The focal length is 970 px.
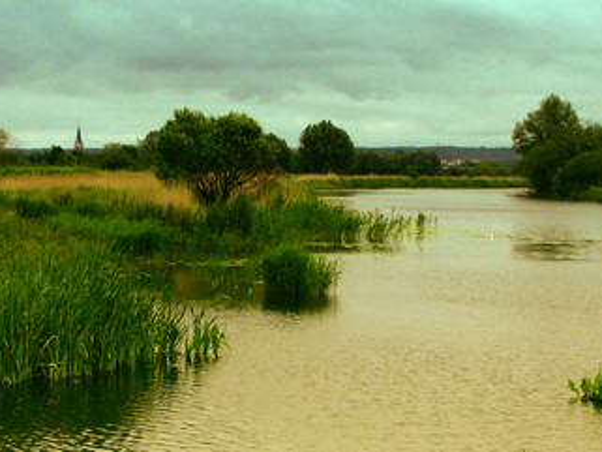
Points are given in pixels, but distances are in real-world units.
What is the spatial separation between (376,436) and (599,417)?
7.31 ft

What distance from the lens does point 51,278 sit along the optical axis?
423 inches

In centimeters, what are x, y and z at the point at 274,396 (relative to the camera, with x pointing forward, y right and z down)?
(1001, -27, 175)

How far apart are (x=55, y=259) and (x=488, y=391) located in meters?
5.77

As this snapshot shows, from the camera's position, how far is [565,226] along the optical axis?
4074 cm

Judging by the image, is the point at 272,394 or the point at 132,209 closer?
the point at 272,394

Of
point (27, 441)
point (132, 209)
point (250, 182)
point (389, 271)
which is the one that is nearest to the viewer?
point (27, 441)

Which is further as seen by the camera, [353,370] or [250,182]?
[250,182]

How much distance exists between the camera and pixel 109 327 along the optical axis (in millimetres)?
10699

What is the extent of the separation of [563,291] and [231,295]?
6354 mm

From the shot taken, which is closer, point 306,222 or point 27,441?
point 27,441

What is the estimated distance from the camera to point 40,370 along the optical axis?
1026cm

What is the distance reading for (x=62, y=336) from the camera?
33.7 ft

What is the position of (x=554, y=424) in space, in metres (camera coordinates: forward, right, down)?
(9.19, 2.29, 1.81)

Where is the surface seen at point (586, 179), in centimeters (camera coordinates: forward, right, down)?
(8133, 2275, -377)

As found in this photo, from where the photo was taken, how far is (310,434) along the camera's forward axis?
28.6 feet

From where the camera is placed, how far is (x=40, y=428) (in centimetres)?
851

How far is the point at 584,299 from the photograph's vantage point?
17800 millimetres

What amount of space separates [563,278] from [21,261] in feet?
41.2

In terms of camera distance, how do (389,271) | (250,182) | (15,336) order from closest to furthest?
(15,336), (389,271), (250,182)

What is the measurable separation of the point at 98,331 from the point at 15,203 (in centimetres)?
1833

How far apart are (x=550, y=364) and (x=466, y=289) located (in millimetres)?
7157

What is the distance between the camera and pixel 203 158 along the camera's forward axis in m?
32.5
